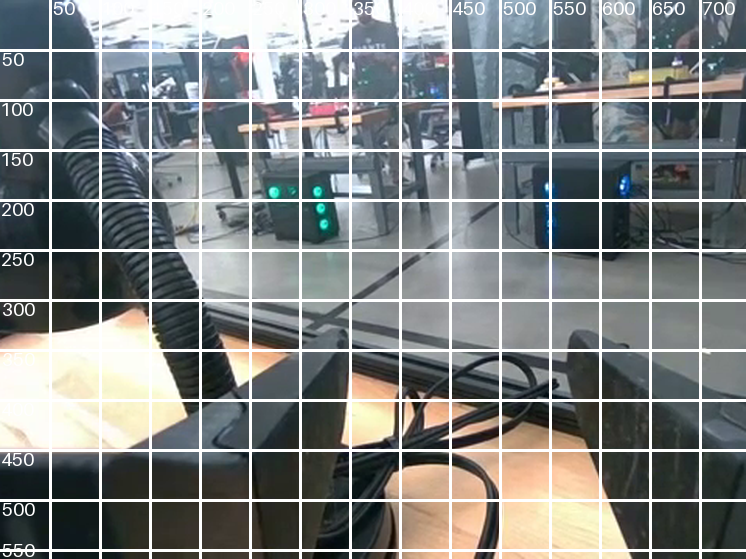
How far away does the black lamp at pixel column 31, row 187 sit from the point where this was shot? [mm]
approx. 224mm
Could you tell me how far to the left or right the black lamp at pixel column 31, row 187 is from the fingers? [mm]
182mm left
